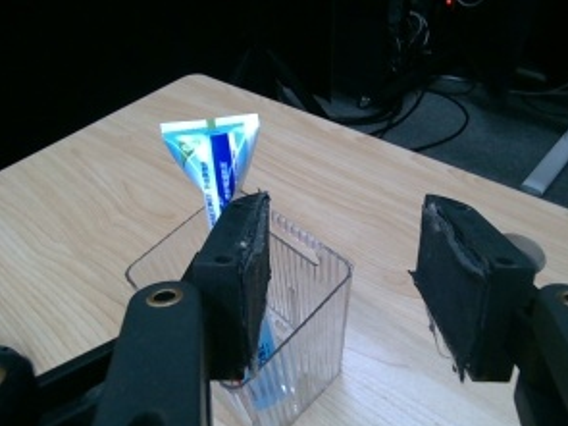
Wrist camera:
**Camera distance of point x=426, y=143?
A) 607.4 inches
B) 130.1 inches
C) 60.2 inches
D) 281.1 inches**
C

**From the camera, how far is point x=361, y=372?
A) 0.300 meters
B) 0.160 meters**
A

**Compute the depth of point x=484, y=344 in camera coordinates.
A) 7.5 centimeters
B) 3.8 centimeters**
A

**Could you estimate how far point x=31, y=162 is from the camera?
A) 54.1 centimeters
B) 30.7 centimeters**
A

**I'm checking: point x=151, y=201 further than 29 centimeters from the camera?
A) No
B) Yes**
B

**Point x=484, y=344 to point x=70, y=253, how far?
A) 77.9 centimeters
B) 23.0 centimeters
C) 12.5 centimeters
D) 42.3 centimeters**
D

